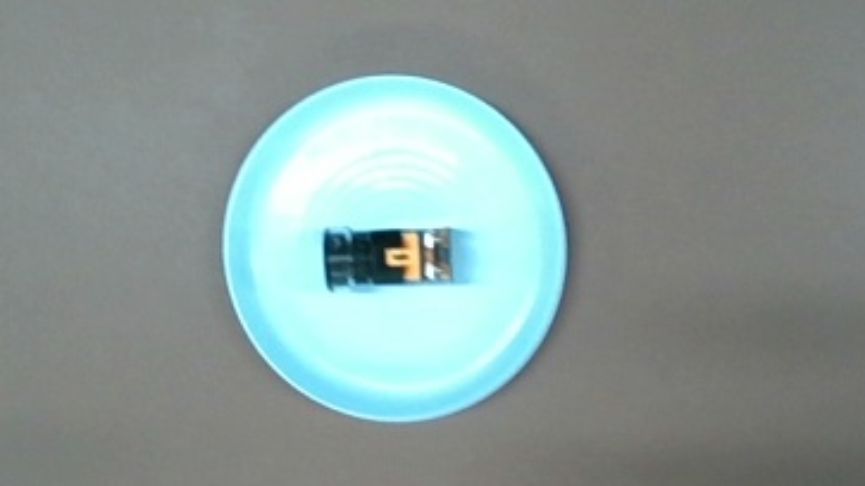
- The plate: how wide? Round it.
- 19 cm
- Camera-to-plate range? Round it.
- 52 cm
